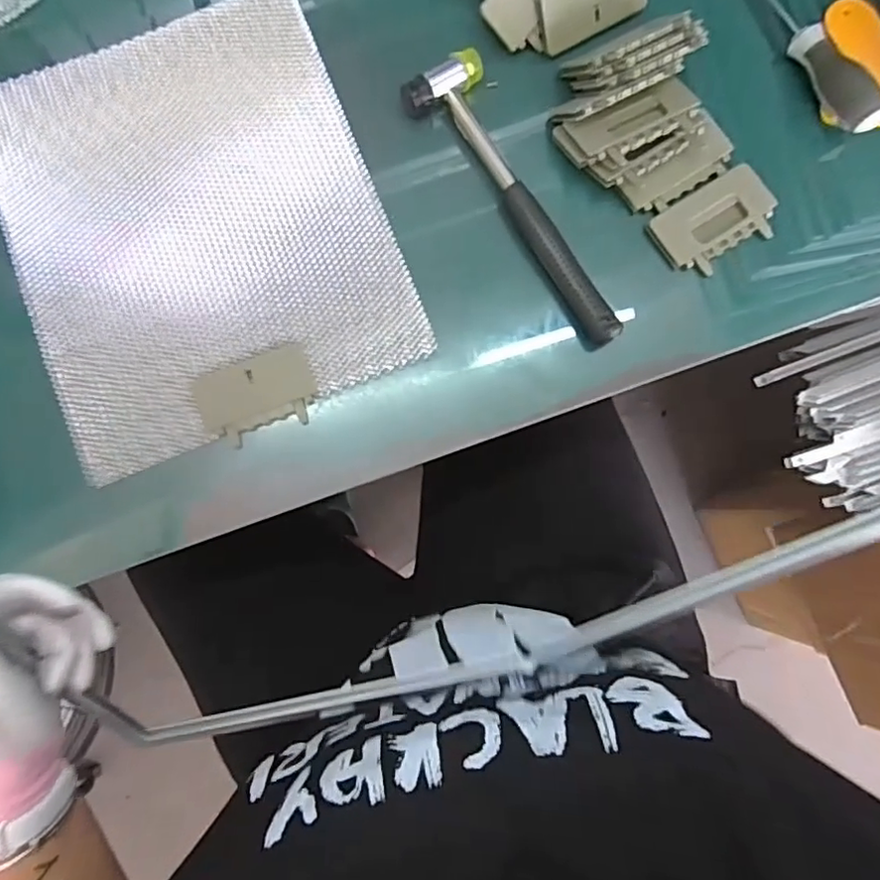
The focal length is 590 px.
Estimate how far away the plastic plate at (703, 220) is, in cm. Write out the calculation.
Edge pixels: (665, 256), (770, 190)
Physical size ≈ 9.0 cm
Size in the image = √((770 − 665)² + (256 − 190)²) = 124 px
Depth = focal length × physical size ÷ size in the image = 590 × 9.0 ÷ 124 = 42.8 cm
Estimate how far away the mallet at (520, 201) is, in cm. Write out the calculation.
Edge pixels: (440, 63), (591, 348)
Physical size ≈ 24.1 cm
Size in the image = √((591 − 440)² + (348 − 63)²) = 323 px
Depth = focal length × physical size ÷ size in the image = 590 × 24.1 ÷ 323 = 44.0 cm
